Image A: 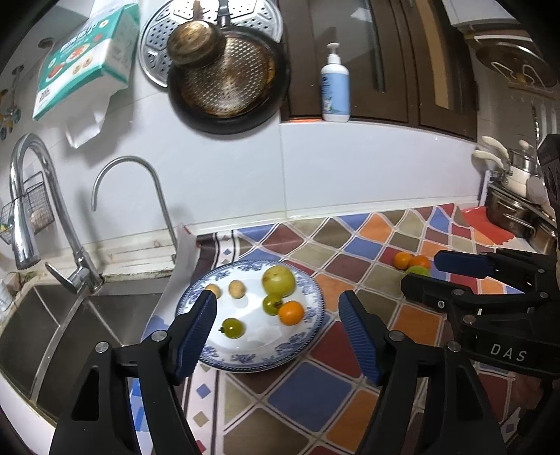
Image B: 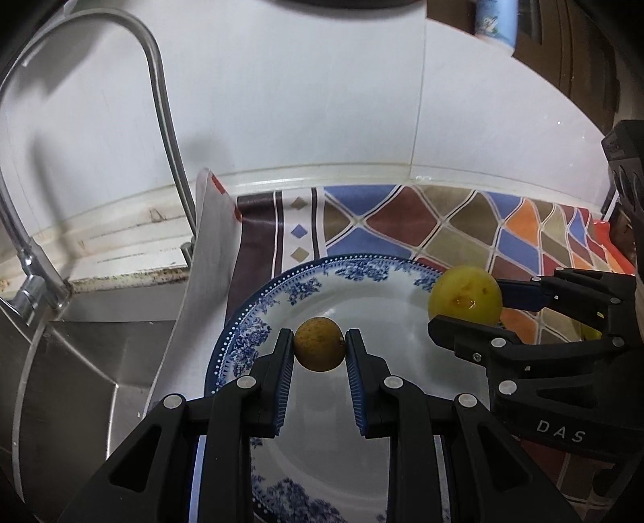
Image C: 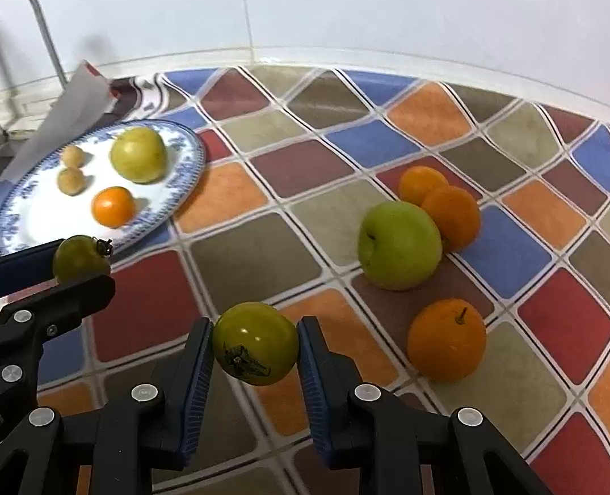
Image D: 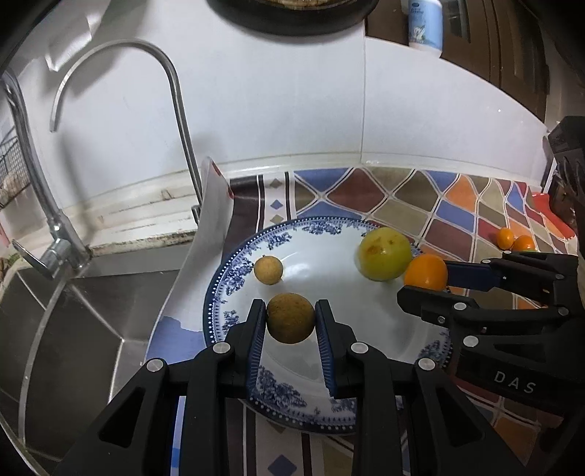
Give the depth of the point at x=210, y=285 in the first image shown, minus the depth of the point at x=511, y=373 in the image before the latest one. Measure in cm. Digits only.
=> 16.0
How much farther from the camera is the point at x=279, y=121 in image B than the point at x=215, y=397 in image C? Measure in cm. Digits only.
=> 4.9
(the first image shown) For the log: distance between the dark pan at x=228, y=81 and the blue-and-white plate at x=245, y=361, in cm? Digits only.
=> 41.4
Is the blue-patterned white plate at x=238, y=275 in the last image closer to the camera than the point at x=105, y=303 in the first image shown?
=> Yes
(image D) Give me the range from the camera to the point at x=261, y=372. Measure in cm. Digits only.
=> 13.6
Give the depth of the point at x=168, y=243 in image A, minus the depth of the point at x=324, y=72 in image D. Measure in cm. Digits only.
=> 22.3
